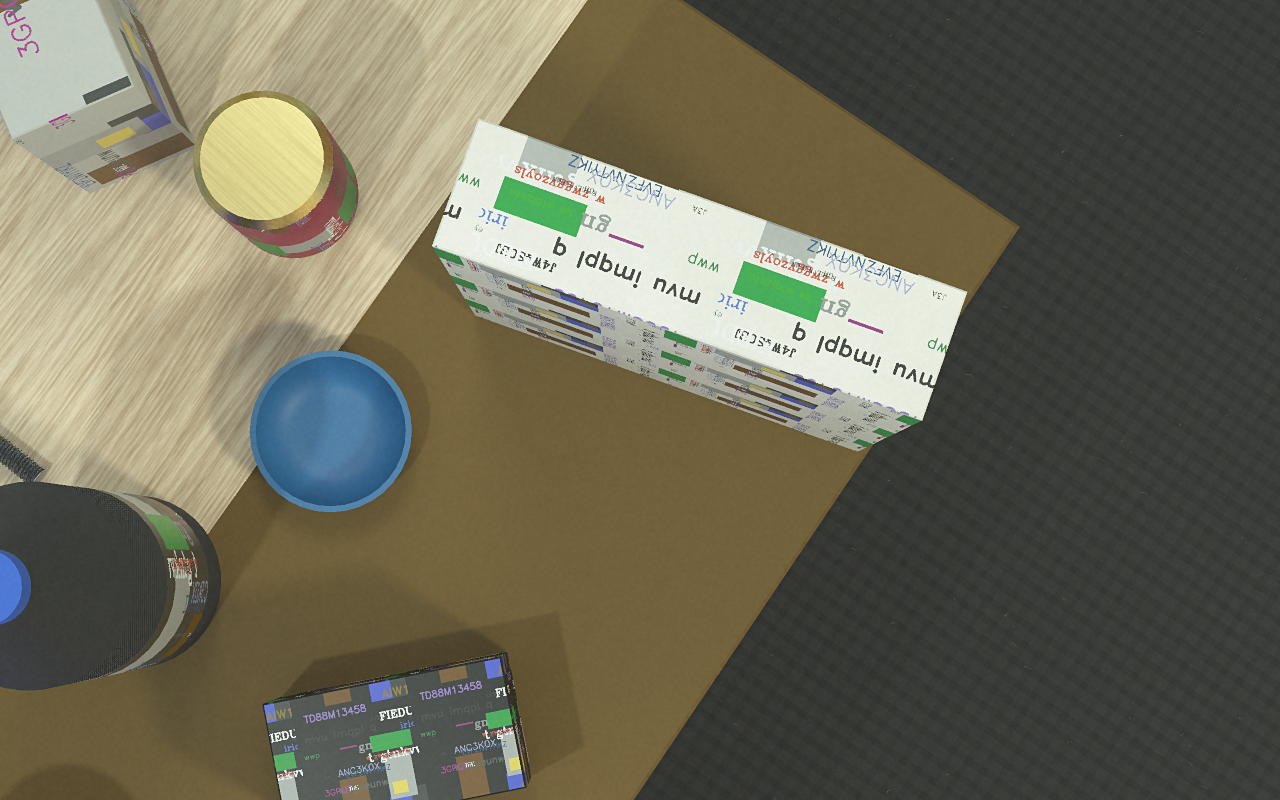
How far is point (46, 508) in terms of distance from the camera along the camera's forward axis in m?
1.07

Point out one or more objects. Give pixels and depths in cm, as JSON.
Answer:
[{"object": "box", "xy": [693, 291], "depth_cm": 103.6}, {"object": "can", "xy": [275, 174], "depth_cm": 121.1}]

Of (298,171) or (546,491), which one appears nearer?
(298,171)

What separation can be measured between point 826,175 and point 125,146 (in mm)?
355

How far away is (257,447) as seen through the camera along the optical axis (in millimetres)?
1301

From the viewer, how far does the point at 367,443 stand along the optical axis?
1321mm

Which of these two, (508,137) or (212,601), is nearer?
(508,137)

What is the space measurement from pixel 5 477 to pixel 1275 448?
1.04 metres

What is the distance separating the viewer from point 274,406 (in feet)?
4.31

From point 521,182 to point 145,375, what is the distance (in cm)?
36.2

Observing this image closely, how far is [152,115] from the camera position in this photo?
4.032 feet

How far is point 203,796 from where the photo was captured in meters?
1.31

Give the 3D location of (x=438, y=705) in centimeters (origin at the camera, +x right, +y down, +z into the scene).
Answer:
(-9.7, 14.7, 124.7)

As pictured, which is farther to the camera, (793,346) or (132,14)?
(132,14)

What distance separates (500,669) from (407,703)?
48 mm

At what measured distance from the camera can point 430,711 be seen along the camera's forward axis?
124.7 cm

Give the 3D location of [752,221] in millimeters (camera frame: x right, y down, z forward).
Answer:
(45, -72, 1038)

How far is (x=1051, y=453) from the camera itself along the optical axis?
1979mm
